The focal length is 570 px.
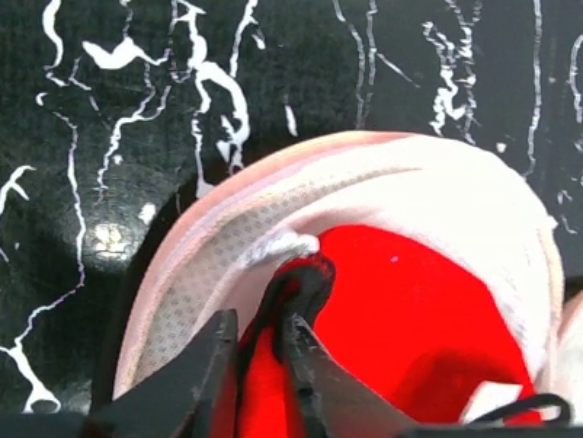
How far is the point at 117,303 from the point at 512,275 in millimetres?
146

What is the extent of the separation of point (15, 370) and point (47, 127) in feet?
0.232

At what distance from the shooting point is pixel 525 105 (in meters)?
0.253

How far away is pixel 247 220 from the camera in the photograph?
16.5 centimetres

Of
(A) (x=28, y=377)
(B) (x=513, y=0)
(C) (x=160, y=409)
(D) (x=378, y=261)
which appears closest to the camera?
(C) (x=160, y=409)

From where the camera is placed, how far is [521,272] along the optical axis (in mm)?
221

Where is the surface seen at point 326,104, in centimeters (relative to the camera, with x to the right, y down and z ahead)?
(1.2, -4.0, 20.4)

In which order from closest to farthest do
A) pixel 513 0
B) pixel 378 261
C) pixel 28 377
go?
1. pixel 28 377
2. pixel 378 261
3. pixel 513 0

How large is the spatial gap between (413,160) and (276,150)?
1.79 inches

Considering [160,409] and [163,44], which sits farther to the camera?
[163,44]

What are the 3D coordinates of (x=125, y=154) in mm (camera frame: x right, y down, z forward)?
(-50, -19, 171)

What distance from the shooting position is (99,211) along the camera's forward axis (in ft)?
0.551

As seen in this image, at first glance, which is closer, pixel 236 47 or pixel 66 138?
pixel 66 138

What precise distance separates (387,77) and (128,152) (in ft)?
0.332

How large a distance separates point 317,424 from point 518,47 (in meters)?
0.220

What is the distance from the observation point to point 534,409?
0.216 m

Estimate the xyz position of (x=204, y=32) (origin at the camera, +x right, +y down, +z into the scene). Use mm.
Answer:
(-28, -59, 181)

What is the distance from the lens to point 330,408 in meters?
0.084

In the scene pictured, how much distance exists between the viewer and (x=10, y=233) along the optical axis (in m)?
0.156

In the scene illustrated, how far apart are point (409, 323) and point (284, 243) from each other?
54 millimetres

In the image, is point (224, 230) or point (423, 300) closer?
point (224, 230)

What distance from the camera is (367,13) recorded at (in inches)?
8.29

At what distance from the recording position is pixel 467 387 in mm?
203
